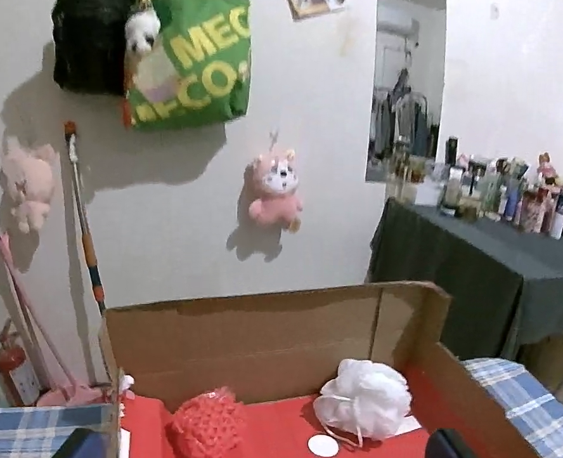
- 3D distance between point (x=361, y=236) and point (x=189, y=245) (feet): 2
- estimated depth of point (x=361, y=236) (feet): 5
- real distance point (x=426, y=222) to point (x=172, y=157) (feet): 3
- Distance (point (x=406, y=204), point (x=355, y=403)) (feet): 3
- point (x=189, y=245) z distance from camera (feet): 4
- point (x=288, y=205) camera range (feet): 4
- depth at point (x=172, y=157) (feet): 4
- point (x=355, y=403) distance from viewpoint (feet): 1
